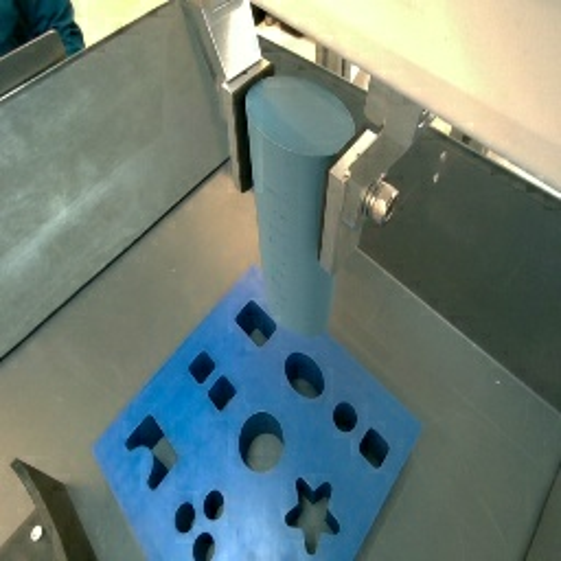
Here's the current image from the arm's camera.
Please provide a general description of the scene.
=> A metal gripper holds a grey-blue, roughly cylindrical object upright above a grey surface enclosed by dark panels. Below it lies a blue board with cut-outs of various shapes, including round, square and star-shaped openings. A dark, angled piece is visible at the lower left, and part of what appears to be dark teal clothing is visible at the upper left.
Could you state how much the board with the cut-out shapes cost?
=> The photo cannot show its cost.
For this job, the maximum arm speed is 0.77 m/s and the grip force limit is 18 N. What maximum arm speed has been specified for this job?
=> 0.77 m/s.
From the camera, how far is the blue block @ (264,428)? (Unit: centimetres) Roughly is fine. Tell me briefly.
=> That's 36 cm.
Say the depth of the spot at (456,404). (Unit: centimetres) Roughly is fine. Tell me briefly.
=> 37 cm, roughly.
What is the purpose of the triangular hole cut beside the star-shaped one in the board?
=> No triangular hole is visible beside the star.
